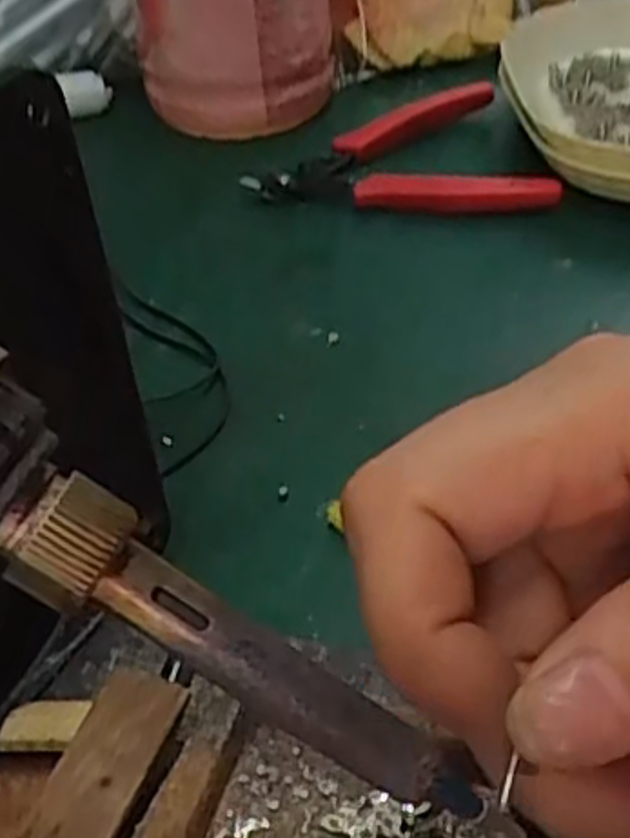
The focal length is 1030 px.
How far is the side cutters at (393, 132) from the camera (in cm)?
41.0
